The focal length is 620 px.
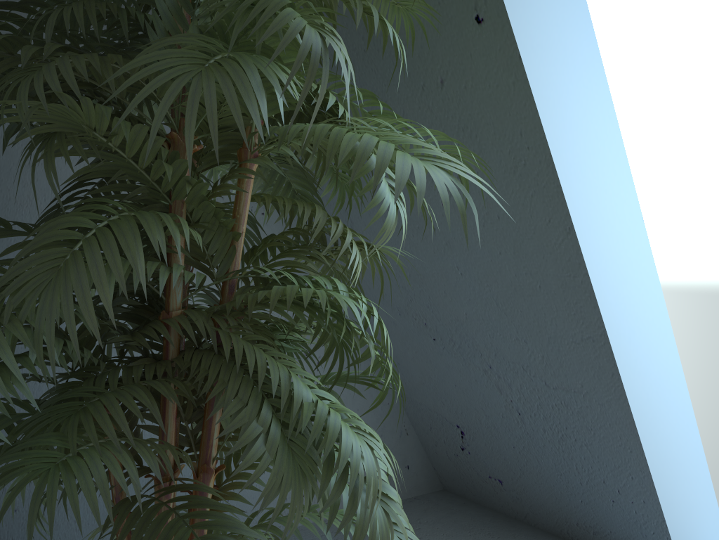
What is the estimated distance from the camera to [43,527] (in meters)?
0.98

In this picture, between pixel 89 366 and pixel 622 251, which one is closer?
pixel 89 366

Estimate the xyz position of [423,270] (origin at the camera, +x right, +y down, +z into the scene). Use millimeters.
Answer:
(216, 1, 2114)

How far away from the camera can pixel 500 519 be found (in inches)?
105

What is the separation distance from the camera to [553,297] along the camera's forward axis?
1771 mm

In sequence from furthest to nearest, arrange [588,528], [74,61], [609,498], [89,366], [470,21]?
[588,528]
[609,498]
[470,21]
[89,366]
[74,61]

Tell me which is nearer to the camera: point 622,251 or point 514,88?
point 514,88

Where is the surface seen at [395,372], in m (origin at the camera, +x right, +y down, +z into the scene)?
(0.06, 0.18, 1.09)

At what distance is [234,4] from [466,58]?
947 mm

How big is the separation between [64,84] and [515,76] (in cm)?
100

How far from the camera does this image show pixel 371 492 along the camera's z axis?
0.80m

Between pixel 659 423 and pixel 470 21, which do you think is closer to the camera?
pixel 470 21

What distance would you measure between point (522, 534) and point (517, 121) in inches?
69.6

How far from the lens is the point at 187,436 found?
3.43 feet

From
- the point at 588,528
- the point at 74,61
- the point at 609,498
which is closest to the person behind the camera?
the point at 74,61

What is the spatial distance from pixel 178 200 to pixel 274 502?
1768 millimetres

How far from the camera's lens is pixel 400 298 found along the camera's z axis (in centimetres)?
230

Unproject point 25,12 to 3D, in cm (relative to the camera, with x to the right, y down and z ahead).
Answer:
(-55, -42, 102)

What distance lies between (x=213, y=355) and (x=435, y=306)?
4.53ft

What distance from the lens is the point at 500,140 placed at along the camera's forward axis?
62.4 inches

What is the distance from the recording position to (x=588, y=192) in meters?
1.62

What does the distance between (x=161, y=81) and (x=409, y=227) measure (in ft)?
4.93

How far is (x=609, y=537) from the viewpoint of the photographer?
2.27 m
